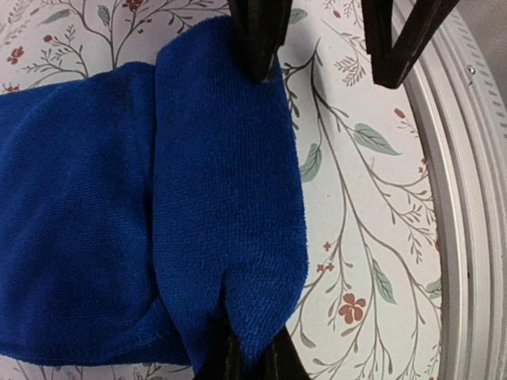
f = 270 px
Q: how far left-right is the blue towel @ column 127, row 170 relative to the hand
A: I'd say 54 millimeters left.
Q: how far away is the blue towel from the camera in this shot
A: Around 109 millimeters.
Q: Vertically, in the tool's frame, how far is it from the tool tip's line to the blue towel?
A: Moving 47 millimeters up aligns it.
